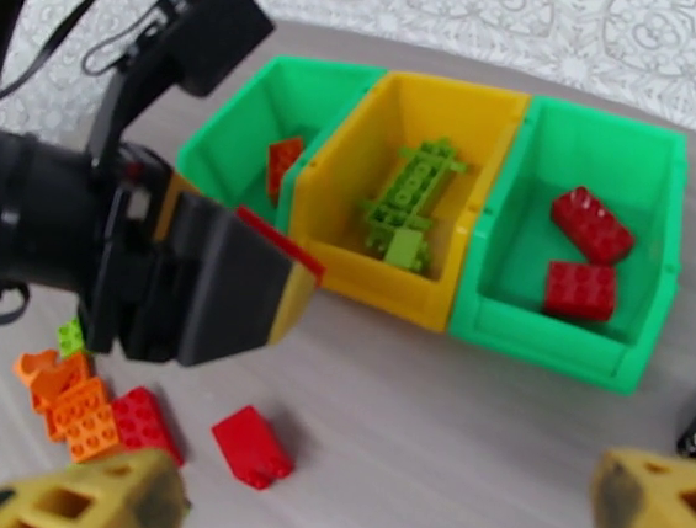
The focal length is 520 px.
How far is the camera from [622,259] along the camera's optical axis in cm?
33.2

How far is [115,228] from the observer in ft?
0.517

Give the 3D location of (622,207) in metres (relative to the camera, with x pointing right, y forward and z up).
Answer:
(0.213, 0.358, 0.042)

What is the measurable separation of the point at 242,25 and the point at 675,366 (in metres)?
0.321

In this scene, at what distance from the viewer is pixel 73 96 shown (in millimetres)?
669

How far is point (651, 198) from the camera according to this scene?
33.5cm

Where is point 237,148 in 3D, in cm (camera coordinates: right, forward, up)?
(-9.9, 43.9, 10.0)

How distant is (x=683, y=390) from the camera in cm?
27.2

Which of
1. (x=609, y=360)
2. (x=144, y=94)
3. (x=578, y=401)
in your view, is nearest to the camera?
(x=144, y=94)

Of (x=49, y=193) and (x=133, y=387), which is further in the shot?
(x=133, y=387)

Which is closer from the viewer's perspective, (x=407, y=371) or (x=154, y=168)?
(x=154, y=168)

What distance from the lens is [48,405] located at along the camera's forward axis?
1.147 ft

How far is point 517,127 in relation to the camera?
1.077ft

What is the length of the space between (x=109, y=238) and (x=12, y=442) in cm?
33.3

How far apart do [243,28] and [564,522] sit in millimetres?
299

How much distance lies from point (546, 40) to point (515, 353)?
36.0cm

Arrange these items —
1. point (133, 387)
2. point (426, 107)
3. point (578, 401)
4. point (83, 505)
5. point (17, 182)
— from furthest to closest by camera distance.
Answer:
point (426, 107) > point (133, 387) > point (578, 401) > point (17, 182) > point (83, 505)

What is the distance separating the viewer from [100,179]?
0.173m

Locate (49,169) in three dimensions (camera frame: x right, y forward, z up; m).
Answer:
(-0.110, 0.161, 0.032)

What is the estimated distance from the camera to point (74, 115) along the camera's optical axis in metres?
0.682

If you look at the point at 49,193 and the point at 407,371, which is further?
the point at 407,371

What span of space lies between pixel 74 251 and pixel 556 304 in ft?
0.907

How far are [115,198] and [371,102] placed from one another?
0.842ft
